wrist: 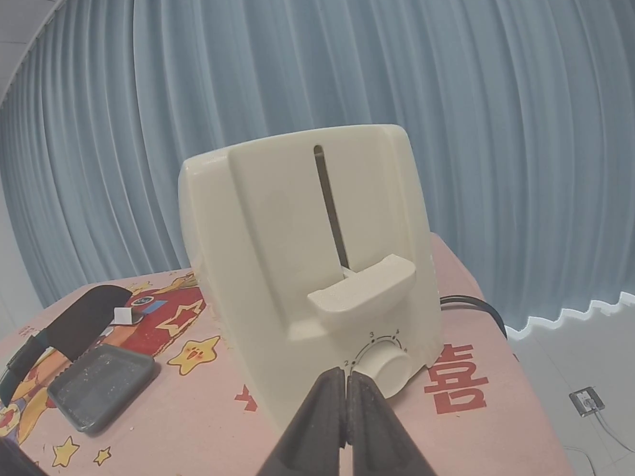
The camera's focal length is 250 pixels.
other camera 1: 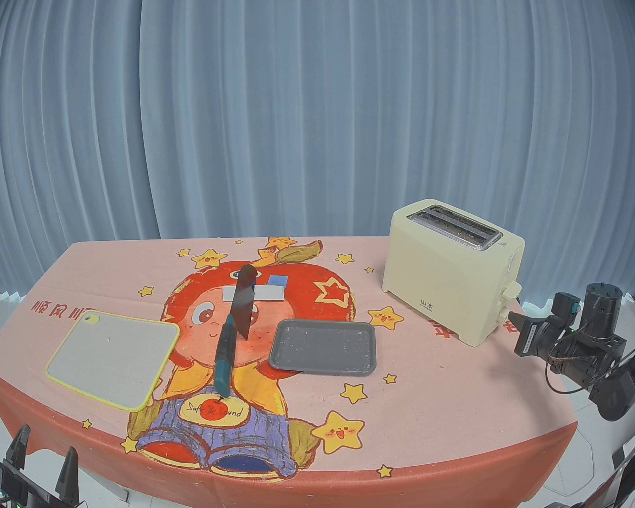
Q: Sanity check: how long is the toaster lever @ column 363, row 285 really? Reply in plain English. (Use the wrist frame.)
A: Lengthwise, the toaster lever @ column 363, row 285 comes in at around 0.048 m.
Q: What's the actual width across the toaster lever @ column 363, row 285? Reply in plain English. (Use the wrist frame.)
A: The width across the toaster lever @ column 363, row 285 works out to 0.022 m.
